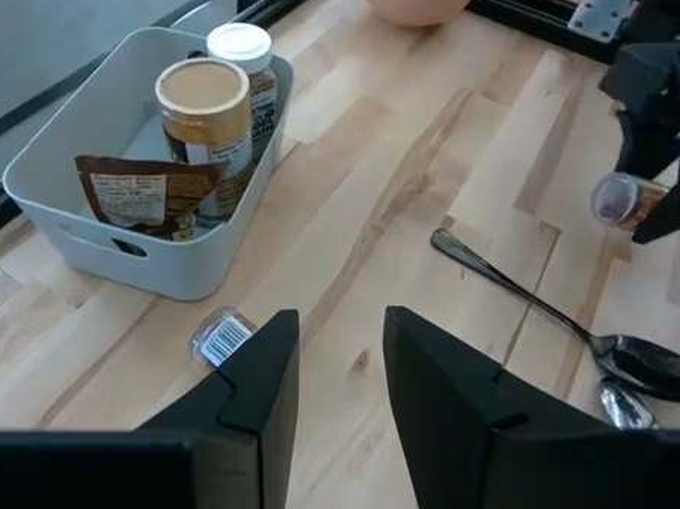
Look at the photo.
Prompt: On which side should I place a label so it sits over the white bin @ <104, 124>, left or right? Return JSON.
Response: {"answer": "left"}

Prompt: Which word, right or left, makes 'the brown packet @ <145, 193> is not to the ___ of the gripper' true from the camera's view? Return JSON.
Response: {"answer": "right"}

